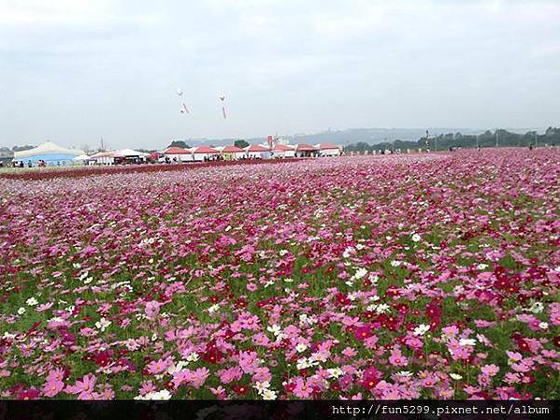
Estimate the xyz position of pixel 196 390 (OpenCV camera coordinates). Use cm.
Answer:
(-51, 110, 255)

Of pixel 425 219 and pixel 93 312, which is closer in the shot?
pixel 93 312

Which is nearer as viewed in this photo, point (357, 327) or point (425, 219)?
point (357, 327)

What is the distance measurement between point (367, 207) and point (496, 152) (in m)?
24.5

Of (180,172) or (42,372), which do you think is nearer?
(42,372)

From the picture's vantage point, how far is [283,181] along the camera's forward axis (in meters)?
13.6

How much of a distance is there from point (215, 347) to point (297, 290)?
155 centimetres

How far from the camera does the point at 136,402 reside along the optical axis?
94.9 inches

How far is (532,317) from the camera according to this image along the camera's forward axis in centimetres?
263

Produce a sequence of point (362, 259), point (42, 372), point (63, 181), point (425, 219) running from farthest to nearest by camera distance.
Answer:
point (63, 181) > point (425, 219) > point (362, 259) > point (42, 372)

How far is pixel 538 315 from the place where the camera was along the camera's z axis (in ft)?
9.78

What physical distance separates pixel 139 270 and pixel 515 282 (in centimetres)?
407

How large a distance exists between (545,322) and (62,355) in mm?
3277

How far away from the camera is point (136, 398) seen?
215cm

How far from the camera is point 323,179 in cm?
1353

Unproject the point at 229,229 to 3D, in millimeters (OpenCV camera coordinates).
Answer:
(-813, 316, 6726)

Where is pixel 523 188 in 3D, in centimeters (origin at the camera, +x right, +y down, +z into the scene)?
(485, -43, 834)

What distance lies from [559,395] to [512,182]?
814 centimetres

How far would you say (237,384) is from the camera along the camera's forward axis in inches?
99.4

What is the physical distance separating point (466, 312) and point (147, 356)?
240 centimetres

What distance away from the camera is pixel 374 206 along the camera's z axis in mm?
7713

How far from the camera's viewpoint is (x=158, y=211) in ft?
29.4

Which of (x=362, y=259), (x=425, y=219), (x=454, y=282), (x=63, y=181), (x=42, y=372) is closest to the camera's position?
(x=42, y=372)
